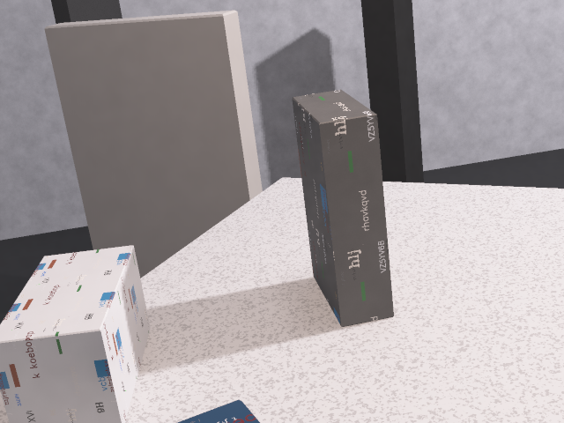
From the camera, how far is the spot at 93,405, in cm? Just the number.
49.9
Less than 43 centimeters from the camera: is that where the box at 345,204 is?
no
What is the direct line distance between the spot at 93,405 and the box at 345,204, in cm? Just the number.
21.6
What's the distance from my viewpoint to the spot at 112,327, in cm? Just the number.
51.0
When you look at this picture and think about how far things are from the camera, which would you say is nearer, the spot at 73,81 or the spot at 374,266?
spot at 374,266
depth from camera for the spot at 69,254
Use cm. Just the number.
60.5
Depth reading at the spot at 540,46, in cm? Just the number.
311.9
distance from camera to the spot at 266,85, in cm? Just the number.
301.7
